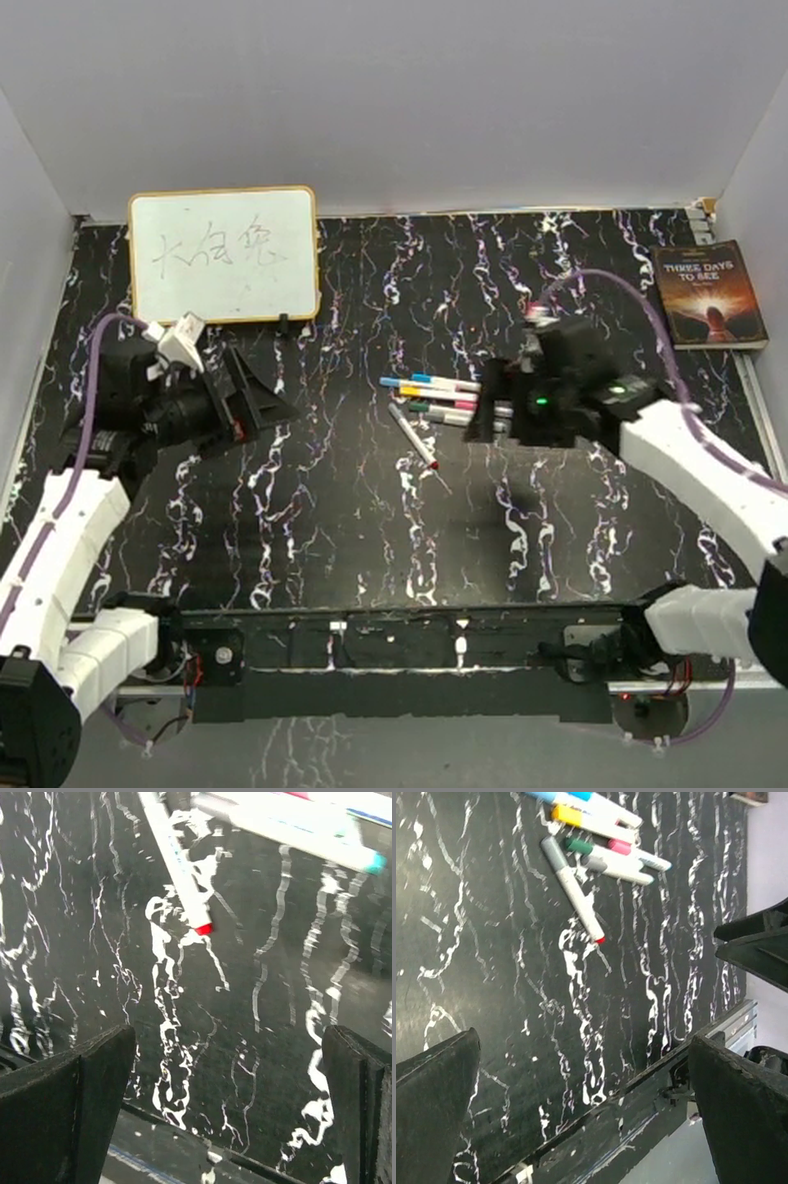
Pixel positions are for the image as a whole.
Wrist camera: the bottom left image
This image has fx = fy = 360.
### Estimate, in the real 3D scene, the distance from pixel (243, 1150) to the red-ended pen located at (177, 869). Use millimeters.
244 millimeters

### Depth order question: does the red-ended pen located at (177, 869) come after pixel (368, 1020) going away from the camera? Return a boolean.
true

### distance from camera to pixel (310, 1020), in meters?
0.240 meters

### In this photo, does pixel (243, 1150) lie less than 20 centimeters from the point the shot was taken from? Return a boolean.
false

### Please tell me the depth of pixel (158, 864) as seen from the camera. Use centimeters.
26.7 centimeters

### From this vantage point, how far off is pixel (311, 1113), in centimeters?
26.3 centimeters

